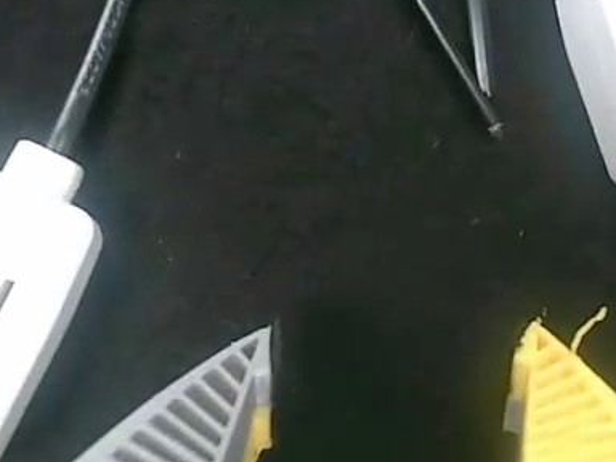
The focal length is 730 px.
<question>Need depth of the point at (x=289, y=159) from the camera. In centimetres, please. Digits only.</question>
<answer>14.7</answer>
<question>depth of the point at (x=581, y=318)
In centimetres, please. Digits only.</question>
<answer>15.4</answer>
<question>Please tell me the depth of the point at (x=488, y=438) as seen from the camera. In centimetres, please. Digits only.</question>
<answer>14.9</answer>
